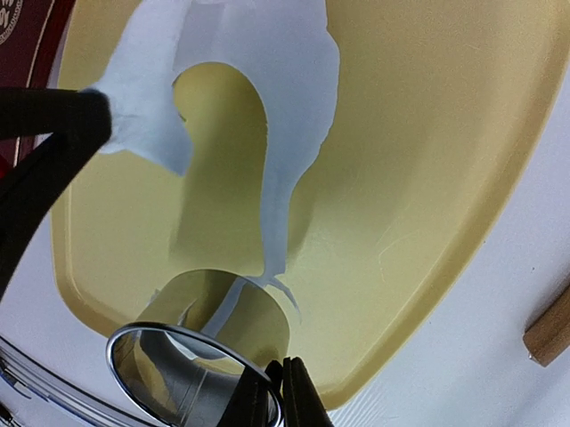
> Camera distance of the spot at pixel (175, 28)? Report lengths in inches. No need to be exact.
4in from the camera.
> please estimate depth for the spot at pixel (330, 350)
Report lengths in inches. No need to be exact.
7in or so.
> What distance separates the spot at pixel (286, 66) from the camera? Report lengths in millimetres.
That's 108mm.
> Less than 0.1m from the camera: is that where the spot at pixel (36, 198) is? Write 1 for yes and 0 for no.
1
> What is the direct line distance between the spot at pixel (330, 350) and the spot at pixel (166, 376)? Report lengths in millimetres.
Around 104mm, point to point.
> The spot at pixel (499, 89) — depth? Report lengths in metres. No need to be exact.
Around 0.10m.
